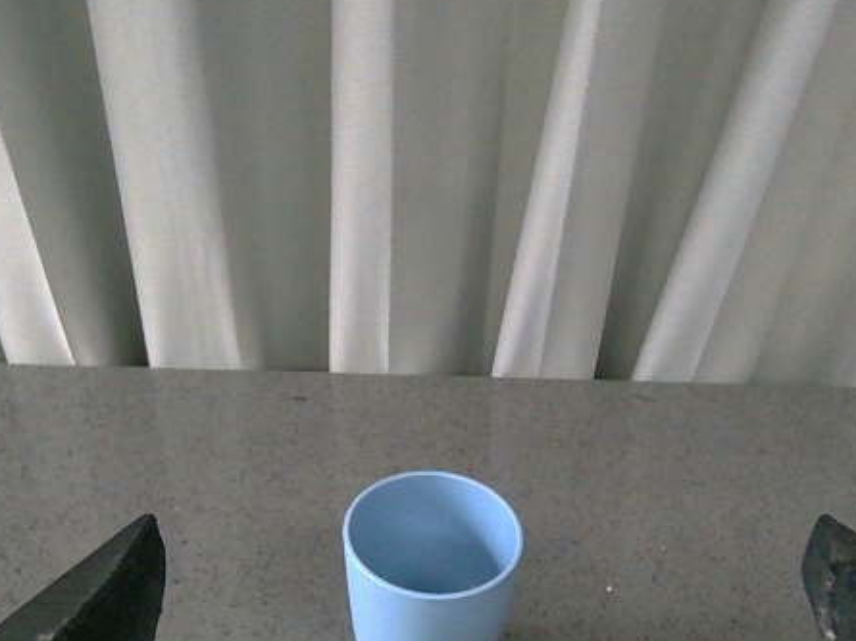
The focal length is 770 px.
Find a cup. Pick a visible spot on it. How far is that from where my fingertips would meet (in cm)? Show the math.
Where the fingertips would meet: pixel (472, 544), depth ≈ 10.2 cm
Cup: pixel (433, 539), depth ≈ 38.4 cm
Ahead = object depth − fingertip depth = 38.4 − 10.2 = 28.2 cm
Right of the fingertips ≈ 0.6 cm
Down from the fingertips ≈ 5.7 cm
Distance = √(ahead² + right² + down²) = √(28.2² + 0.6² + 5.7²) = 28.8 cm
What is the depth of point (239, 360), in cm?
64.8
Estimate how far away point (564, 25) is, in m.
0.483
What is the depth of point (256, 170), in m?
0.576
